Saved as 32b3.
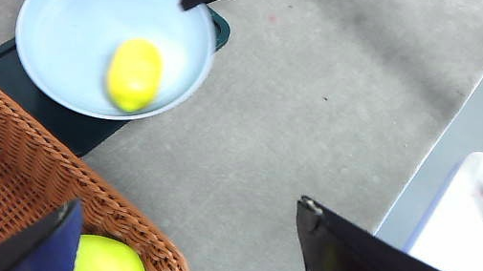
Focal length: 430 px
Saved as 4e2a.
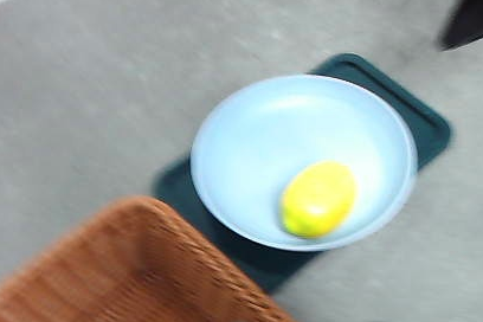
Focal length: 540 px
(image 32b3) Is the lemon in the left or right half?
left
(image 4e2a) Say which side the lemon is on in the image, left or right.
right
